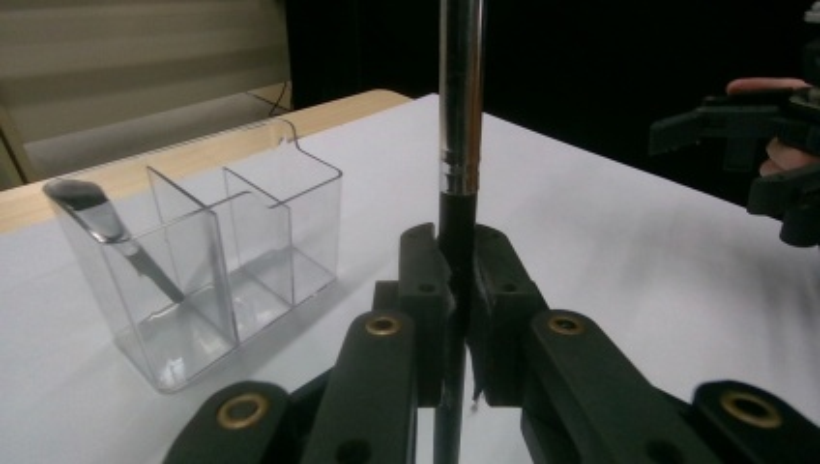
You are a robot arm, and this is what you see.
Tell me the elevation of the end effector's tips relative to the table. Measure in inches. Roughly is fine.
5

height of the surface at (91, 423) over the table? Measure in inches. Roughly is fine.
0

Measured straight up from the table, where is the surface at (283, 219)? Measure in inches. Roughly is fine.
3

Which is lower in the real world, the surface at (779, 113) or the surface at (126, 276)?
surface at (126, 276)

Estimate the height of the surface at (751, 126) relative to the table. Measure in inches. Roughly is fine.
5

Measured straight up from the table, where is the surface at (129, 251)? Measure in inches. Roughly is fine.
4

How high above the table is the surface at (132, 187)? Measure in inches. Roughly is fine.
3

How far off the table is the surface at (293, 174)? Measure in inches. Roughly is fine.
3

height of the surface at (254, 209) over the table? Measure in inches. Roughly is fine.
4

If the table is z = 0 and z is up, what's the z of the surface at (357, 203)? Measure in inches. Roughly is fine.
0

